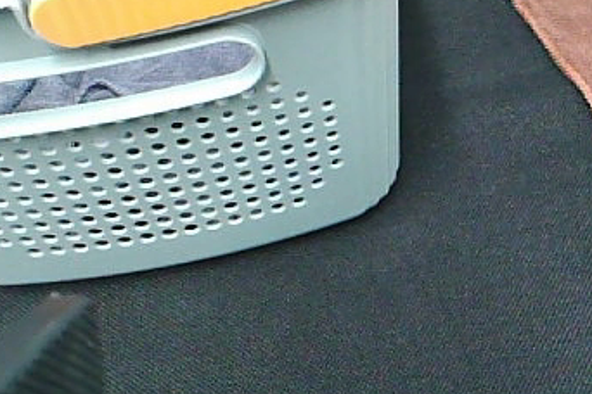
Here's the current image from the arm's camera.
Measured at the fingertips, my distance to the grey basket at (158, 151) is 9.8 inches.
